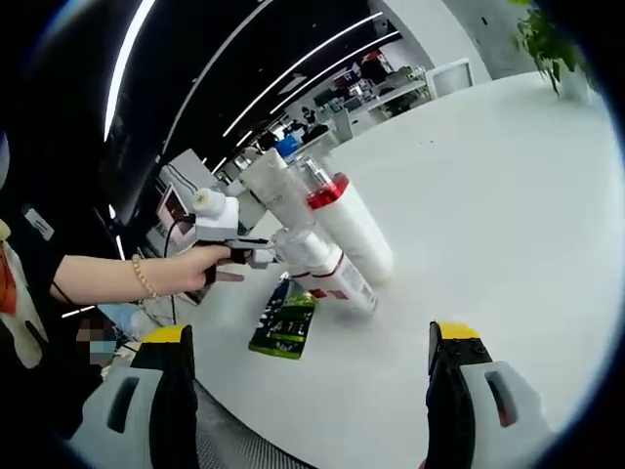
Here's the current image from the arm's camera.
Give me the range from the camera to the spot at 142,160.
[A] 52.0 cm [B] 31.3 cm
A
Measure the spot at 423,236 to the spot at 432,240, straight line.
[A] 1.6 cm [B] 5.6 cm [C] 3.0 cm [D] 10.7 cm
A
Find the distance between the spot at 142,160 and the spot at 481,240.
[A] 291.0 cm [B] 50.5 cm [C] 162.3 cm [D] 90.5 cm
D
